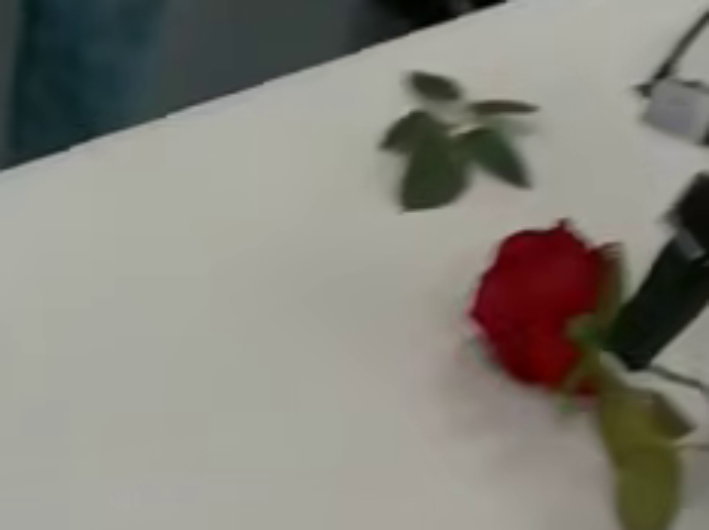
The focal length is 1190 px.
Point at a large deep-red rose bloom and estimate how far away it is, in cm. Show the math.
Position in the image: (528, 301)
Endpoints: (512, 375), (561, 225)
Span in pixels = √((561 - 512)² + (375 - 225)²) = 158 px
Actual span ≈ 7.7 cm
Depth = focal length × actual span / span in pixels = 1190 × 7.7 / 158 = 58.0 cm
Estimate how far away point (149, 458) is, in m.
0.507
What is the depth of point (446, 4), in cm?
247.3
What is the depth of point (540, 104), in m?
0.822
